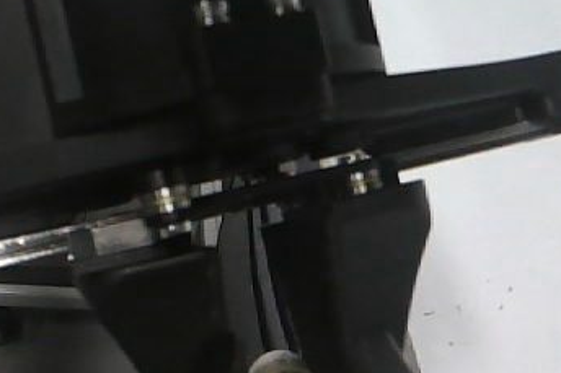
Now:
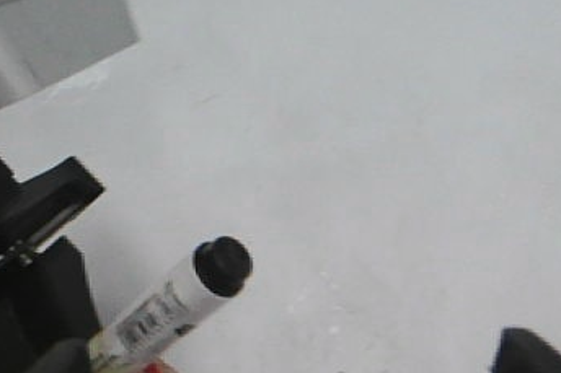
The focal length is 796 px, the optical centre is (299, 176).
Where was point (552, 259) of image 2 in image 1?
out of view
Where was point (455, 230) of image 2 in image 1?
out of view
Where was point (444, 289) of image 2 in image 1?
out of view
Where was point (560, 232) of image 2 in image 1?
out of view
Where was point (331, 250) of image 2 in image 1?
out of view
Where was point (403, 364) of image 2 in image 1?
out of view
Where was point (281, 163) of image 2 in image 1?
out of view
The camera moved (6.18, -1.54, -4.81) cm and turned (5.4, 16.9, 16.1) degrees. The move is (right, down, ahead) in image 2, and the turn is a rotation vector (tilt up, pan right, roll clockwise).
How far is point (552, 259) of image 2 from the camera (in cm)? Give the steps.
In image 1: out of view, so can't triangulate
Estimated depth ≈ 28.8 cm
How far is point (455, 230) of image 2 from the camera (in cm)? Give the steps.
In image 1: out of view, so can't triangulate
Estimated depth ≈ 31.3 cm
